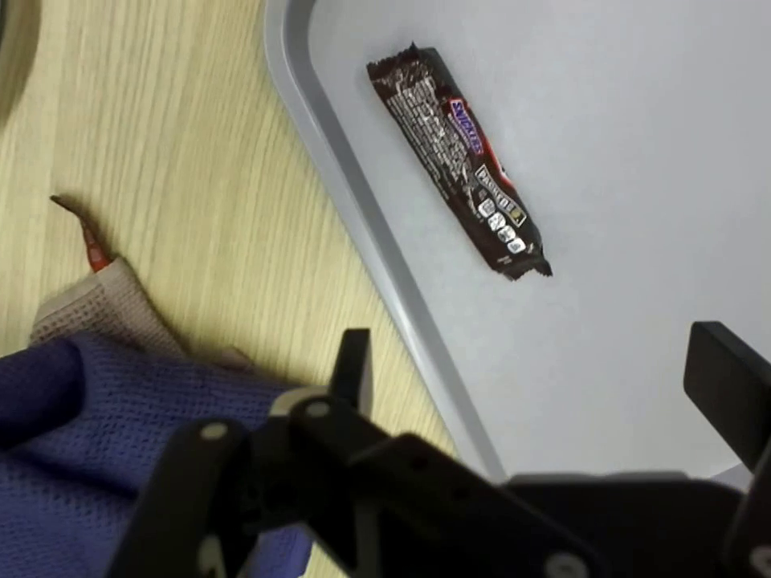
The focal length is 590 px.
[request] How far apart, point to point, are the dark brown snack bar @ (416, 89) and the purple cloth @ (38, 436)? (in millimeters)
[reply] About 242 mm.
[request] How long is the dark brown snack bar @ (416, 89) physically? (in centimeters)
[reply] About 12.8 cm.
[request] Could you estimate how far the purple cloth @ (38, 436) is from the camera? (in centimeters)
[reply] About 27.7 cm.
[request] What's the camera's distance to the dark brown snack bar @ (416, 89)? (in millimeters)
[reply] About 281 mm.
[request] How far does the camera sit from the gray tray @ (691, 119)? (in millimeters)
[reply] About 322 mm.
